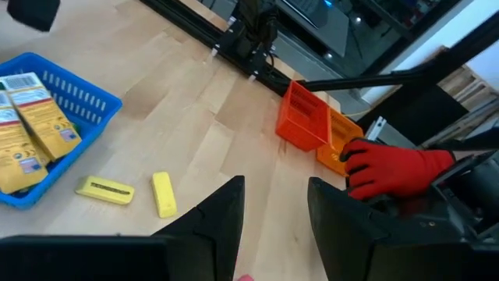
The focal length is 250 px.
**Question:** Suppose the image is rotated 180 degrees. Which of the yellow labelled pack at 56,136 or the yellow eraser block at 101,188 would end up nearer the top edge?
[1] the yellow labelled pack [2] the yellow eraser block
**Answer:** 2

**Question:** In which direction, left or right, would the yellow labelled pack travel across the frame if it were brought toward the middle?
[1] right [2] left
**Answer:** 1

